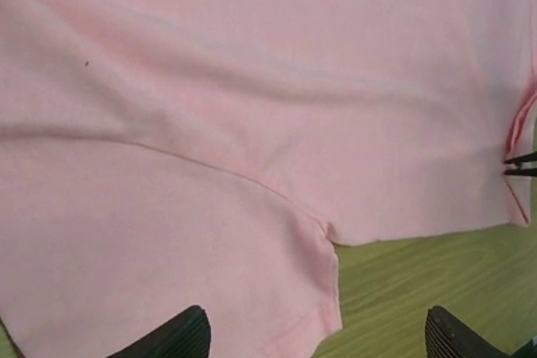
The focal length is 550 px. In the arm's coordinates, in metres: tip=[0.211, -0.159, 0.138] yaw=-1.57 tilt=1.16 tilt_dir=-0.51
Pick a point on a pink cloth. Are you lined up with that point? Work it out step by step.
Pink cloth: at (175, 99)
Where the gripper would land, going straight down: (94, 293)
Offset right in the picture ≈ 0.037 m
Offset up in the picture ≈ 0.093 m
Picture right, in the arm's axes = (cos(yaw), sin(yaw)) = (cos(-1.57), sin(-1.57)) = (0.001, -1.000)
Picture up, in the arm's axes = (-sin(yaw), cos(yaw)) = (1.000, 0.001)
Move = offset right × picture right + offset up × picture up = 0.037 × (0.001, -1.000) + 0.093 × (1.000, 0.001) = (0.093, -0.037) m
Target = tip + move = (0.211, -0.159) + (0.093, -0.037) = (0.304, -0.196) m
Length of the move = √(0.093² + (-0.037)²) = 0.100 m
Lined up (within 0.02 m)? 0.100 ≥ 0.02, so no
